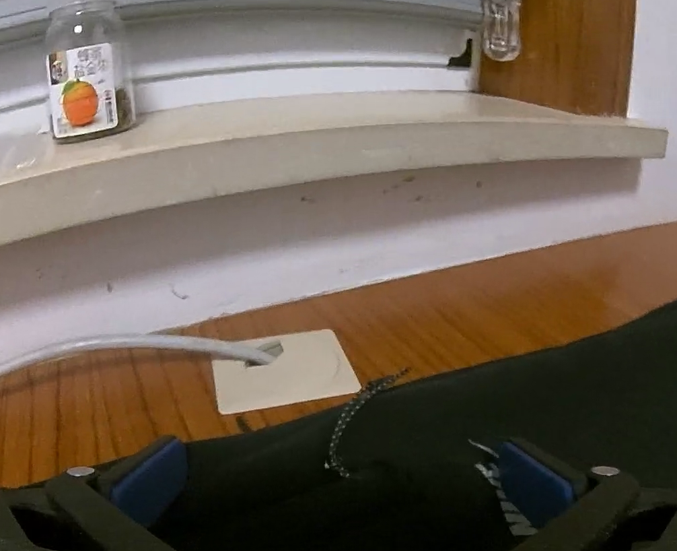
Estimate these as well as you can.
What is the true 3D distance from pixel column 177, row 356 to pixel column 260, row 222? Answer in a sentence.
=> A straight line from pixel column 177, row 356 to pixel column 260, row 222 would be 3.5 inches long.
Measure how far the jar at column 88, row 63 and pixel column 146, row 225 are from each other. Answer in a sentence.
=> The direct distance between the jar at column 88, row 63 and pixel column 146, row 225 works out to 3.7 inches.
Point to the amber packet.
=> I can't answer that: there isn't an amber packet in the photo.
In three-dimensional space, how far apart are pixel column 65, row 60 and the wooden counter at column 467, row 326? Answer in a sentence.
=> The estimated distance from the wooden counter at column 467, row 326 to pixel column 65, row 60 is 10.7 inches.
